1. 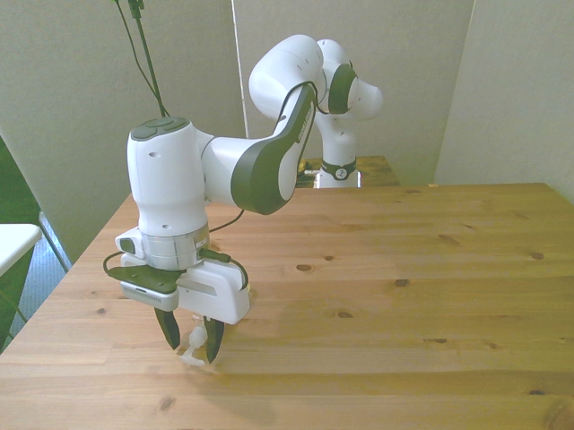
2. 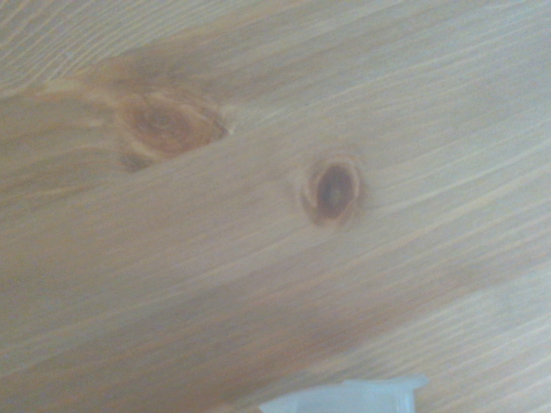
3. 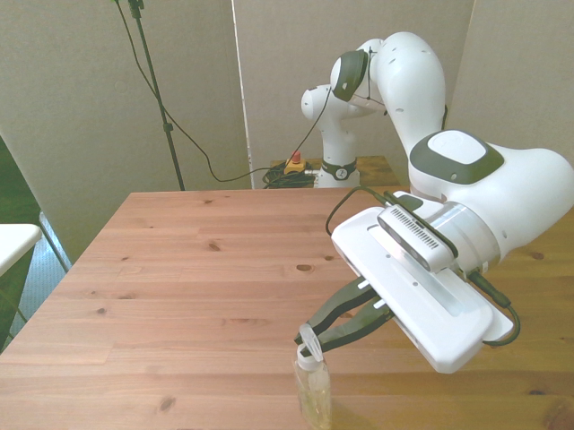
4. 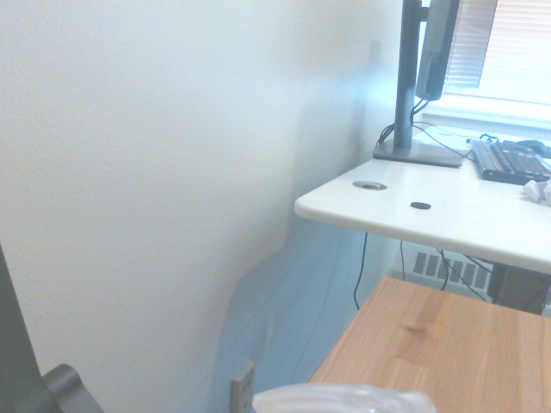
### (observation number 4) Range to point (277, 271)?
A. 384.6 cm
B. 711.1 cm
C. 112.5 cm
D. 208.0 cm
C

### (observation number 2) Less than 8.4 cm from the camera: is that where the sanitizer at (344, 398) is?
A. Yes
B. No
B

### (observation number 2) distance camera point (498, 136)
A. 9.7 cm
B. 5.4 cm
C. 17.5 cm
C

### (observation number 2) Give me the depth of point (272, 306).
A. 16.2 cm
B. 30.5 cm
A

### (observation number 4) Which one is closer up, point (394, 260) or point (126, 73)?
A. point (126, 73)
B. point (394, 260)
A

